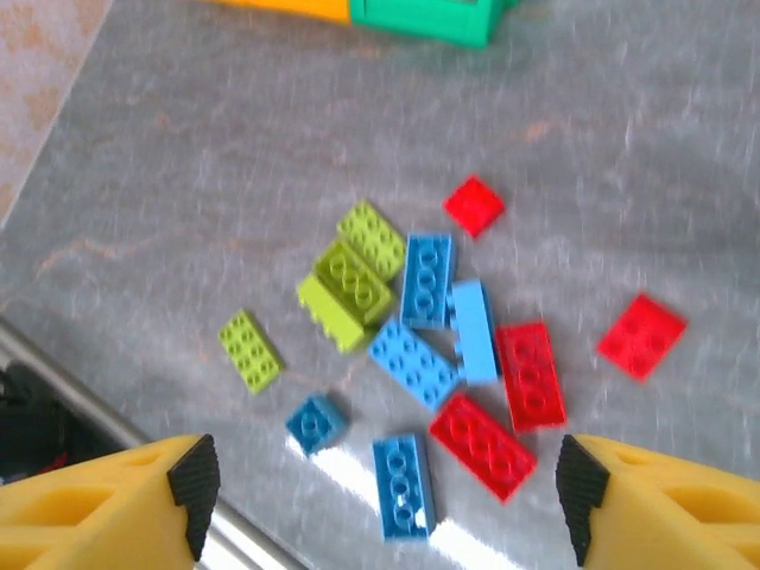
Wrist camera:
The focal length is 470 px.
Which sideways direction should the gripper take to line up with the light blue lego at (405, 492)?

right

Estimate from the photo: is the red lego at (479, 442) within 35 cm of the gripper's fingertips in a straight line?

yes

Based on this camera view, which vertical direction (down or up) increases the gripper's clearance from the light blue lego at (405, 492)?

up

